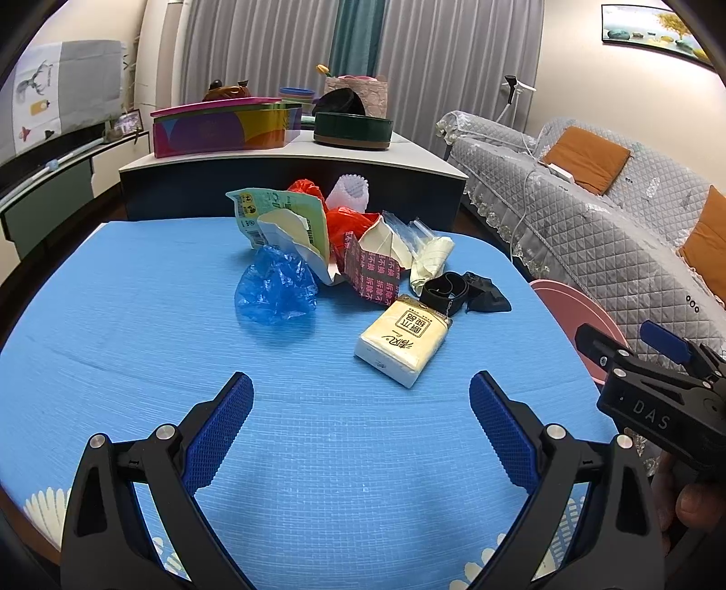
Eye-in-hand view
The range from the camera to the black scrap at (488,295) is 28 cm.
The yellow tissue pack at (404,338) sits 21 cm from the camera.
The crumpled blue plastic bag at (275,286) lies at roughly 21 cm from the camera.
